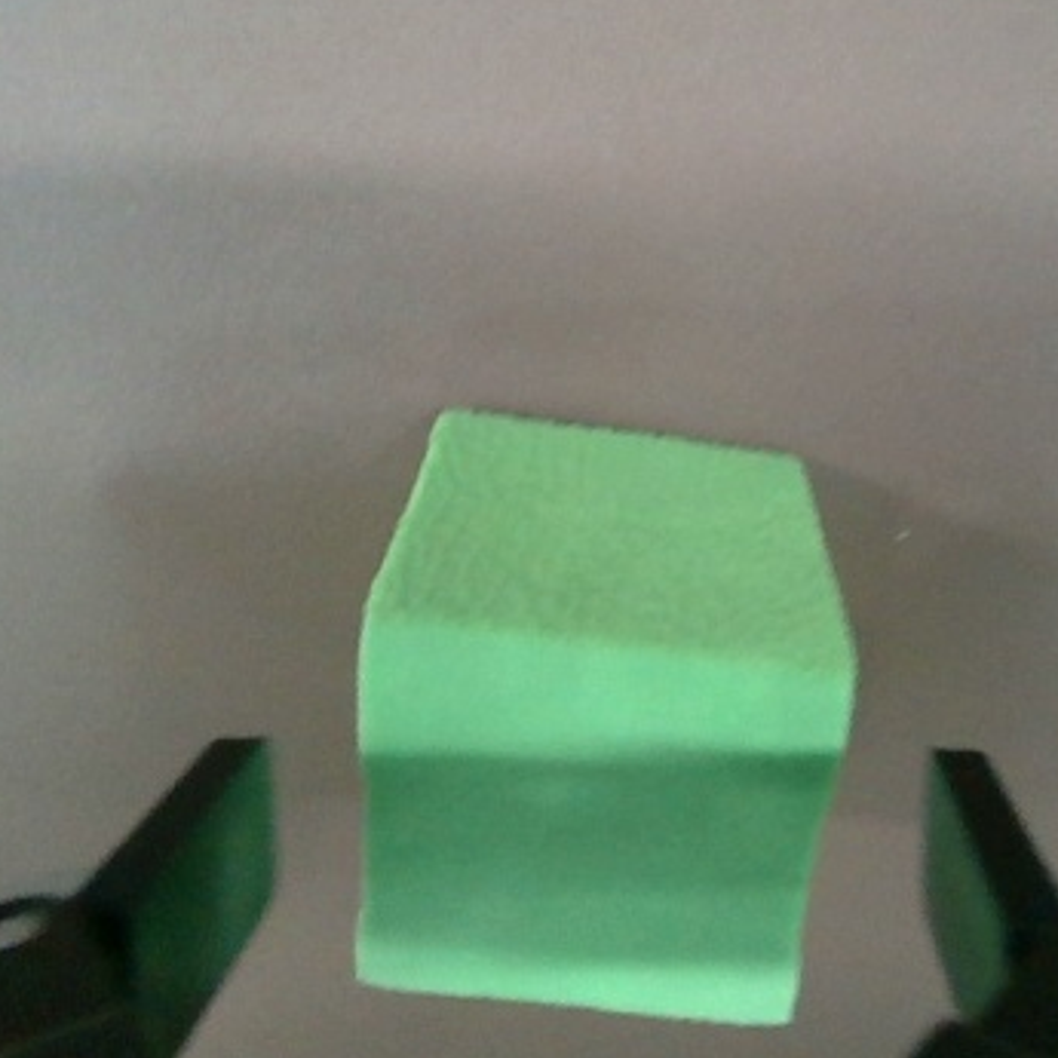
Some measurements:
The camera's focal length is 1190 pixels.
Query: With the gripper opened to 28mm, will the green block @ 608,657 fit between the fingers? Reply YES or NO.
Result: NO.
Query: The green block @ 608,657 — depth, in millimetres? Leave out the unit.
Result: 137
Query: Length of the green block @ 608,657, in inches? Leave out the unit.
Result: 3.2
